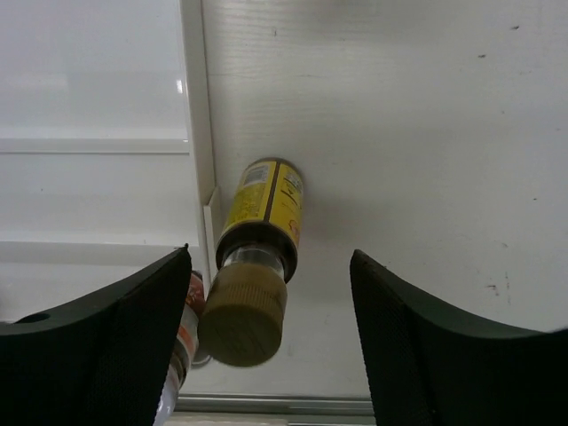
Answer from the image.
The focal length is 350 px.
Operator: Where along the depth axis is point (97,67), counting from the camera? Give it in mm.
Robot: 215 millimeters
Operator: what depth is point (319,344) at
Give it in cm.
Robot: 30.9 centimeters
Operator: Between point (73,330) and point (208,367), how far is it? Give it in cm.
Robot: 28.6 centimeters
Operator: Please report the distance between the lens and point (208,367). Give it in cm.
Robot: 32.6 centimeters
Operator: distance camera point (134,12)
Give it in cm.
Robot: 20.3 centimeters
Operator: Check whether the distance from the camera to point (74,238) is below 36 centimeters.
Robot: Yes
